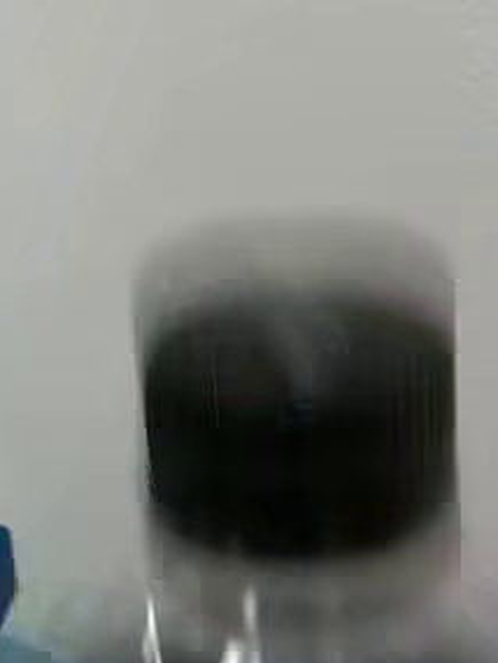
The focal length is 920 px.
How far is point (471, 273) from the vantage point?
0.197 metres

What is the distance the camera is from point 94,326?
0.277 metres

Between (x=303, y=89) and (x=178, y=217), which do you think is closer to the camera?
(x=303, y=89)

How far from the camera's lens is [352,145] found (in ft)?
0.666

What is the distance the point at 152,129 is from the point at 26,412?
122mm

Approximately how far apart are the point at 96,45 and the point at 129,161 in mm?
31

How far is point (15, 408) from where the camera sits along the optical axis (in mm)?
316

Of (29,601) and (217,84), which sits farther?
(29,601)

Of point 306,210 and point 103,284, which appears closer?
point 306,210

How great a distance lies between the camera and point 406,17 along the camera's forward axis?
0.609ft

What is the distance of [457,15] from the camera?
0.179 metres

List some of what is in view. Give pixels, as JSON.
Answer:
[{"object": "dark cap", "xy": [299, 405]}]

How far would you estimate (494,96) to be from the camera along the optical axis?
0.591 feet

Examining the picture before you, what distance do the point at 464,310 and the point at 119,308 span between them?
0.108 m

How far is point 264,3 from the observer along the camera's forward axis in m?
0.204

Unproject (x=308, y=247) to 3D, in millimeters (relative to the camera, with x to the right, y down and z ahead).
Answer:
(14, -20, 222)

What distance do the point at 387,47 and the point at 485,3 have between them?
2.3 centimetres

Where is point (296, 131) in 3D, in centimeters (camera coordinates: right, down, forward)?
(1.1, -4.7, 21.1)
